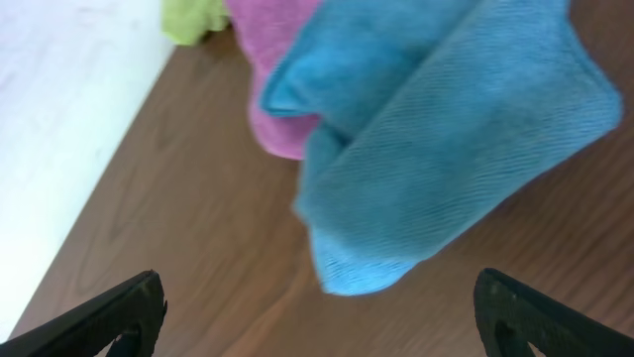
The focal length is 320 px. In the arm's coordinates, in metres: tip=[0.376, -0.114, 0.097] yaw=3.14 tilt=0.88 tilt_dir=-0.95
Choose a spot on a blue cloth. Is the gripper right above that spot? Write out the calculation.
Blue cloth: at (461, 94)
Spot straight below the gripper: (426, 278)
Offset right in the picture ≈ 0.034 m
Offset up in the picture ≈ 0.087 m
Picture right, in the arm's axes = (cos(yaw), sin(yaw)) = (cos(3.14), sin(3.14)) = (-1.000, 0.002)
Picture up, in the arm's axes = (-sin(yaw), cos(yaw)) = (-0.002, -1.000)
Move = offset right · picture right + offset up · picture up = 0.034 · (-1.000, 0.002) + 0.087 · (-0.002, -1.000) = (-0.034, -0.087) m
New position = tip + move = (0.376, -0.114) + (-0.034, -0.087) = (0.342, -0.201) m
Distance to move = √((-0.034)² + (-0.087)²) = 0.093 m
Lined up (within 0.02 m)? 0.093 ≥ 0.02, so no
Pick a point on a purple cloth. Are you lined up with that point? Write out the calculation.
Purple cloth: at (269, 20)
Spot straight below the gripper: (426, 278)
Offset right in the picture ≈ -0.087 m
Offset up in the picture ≈ 0.183 m
Picture right, in the arm's axes = (cos(yaw), sin(yaw)) = (cos(3.14), sin(3.14)) = (-1.000, 0.002)
Picture up, in the arm's axes = (-sin(yaw), cos(yaw)) = (-0.002, -1.000)
Move = offset right · picture right + offset up · picture up = -0.087 · (-1.000, 0.002) + 0.183 · (-0.002, -1.000) = (0.087, -0.183) m
New position = tip + move = (0.376, -0.114) + (0.087, -0.183) = (0.463, -0.297) m
Distance to move = √(0.087² + (-0.183)²) = 0.203 m
Lined up (within 0.02 m)? 0.203 ≥ 0.02, so no
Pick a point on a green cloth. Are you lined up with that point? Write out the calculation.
Green cloth: at (192, 16)
Spot straight below the gripper: (426, 278)
Offset right in the picture ≈ -0.207 m
Offset up in the picture ≈ 0.253 m
Picture right, in the arm's axes = (cos(yaw), sin(yaw)) = (cos(3.14), sin(3.14)) = (-1.000, 0.002)
Picture up, in the arm's axes = (-sin(yaw), cos(yaw)) = (-0.002, -1.000)
Move = offset right · picture right + offset up · picture up = -0.207 · (-1.000, 0.002) + 0.253 · (-0.002, -1.000) = (0.206, -0.253) m
New position = tip + move = (0.376, -0.114) + (0.206, -0.253) = (0.582, -0.367) m
Distance to move = √(0.206² + (-0.253)²) = 0.326 m
Lined up (within 0.02 m)? 0.326 ≥ 0.02, so no
